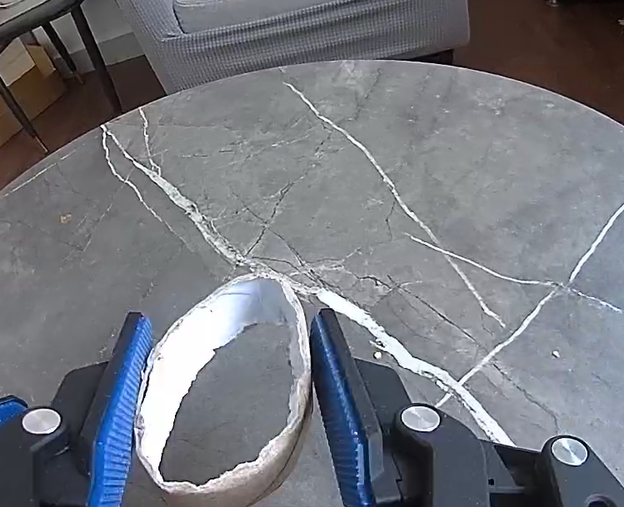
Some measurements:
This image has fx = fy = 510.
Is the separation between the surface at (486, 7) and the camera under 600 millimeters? No
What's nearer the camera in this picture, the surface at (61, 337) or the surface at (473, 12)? The surface at (61, 337)
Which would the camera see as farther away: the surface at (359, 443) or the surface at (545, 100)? The surface at (545, 100)
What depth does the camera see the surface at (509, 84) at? 253 millimeters
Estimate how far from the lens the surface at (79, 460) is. 73 millimeters
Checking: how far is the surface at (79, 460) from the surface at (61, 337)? 162 millimeters
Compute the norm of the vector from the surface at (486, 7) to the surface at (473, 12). 43 millimeters
